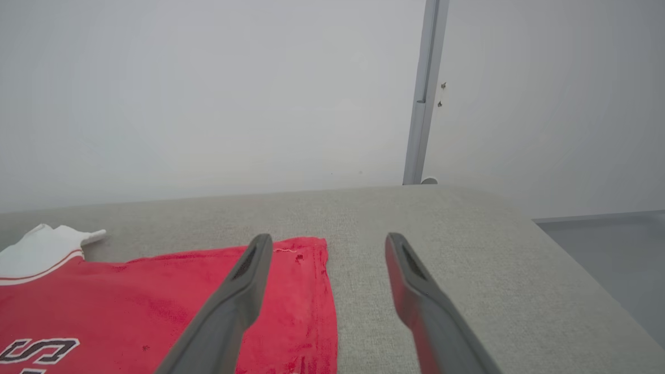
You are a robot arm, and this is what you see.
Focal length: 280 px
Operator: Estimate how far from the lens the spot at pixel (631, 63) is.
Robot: 63.4 centimetres from the camera.
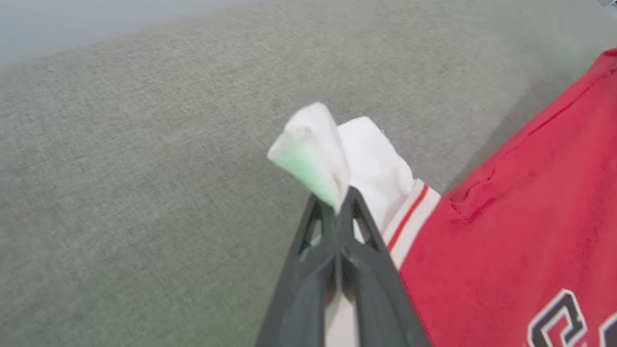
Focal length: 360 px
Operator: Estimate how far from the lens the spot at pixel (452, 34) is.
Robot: 33.1 centimetres from the camera.
